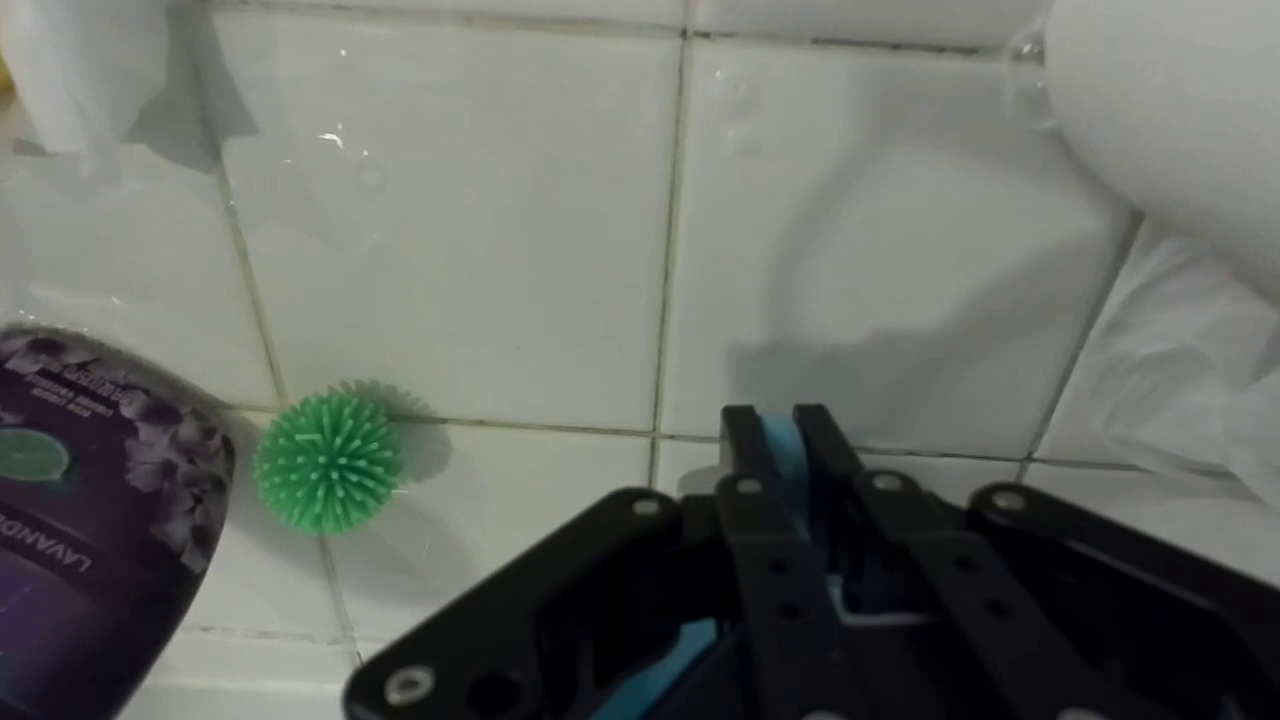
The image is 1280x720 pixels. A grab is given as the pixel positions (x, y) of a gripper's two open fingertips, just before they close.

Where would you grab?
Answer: [[252, 326], [434, 519]]

